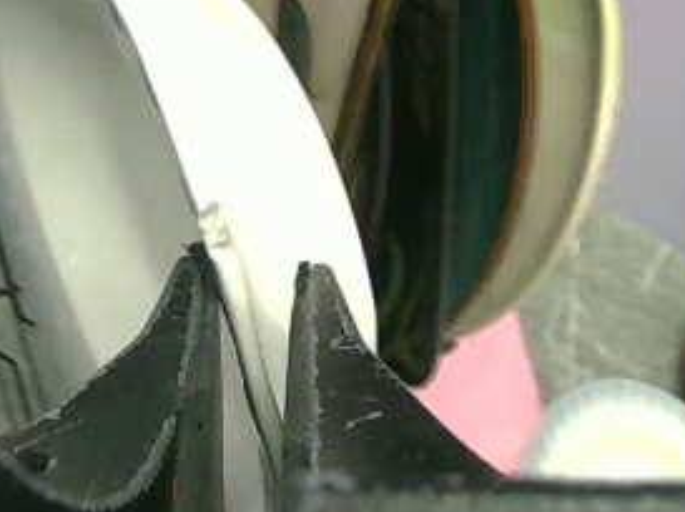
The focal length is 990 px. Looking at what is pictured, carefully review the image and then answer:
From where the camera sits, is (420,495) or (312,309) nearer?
(420,495)

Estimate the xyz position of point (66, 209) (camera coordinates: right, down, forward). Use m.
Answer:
(-0.073, -0.012, 0.260)

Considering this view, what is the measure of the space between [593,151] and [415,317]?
69mm

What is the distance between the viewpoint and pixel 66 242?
0.855 feet

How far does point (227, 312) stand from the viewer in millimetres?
124

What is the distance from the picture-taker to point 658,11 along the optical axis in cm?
65.2

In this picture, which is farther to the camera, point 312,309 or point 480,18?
point 480,18

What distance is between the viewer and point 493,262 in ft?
0.893

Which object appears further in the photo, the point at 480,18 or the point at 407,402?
the point at 480,18

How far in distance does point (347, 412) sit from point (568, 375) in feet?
2.163

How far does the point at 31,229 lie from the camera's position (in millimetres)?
265

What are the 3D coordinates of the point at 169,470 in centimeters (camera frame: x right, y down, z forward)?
(-1.3, 1.6, 7.5)

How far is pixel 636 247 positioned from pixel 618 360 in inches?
4.25

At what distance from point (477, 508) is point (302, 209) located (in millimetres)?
122

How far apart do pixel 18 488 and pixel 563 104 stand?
259mm

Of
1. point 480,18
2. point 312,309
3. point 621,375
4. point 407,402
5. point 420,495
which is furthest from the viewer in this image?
point 621,375

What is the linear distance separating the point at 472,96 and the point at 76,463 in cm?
19.8

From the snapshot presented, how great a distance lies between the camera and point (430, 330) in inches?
10.70

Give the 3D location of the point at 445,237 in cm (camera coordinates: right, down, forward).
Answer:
(2.7, -0.5, 25.8)

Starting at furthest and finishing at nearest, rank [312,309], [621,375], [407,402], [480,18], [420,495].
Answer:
1. [621,375]
2. [480,18]
3. [312,309]
4. [407,402]
5. [420,495]

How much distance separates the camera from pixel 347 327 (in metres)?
0.114

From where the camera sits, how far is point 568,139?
283mm

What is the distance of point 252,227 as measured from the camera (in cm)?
13.9
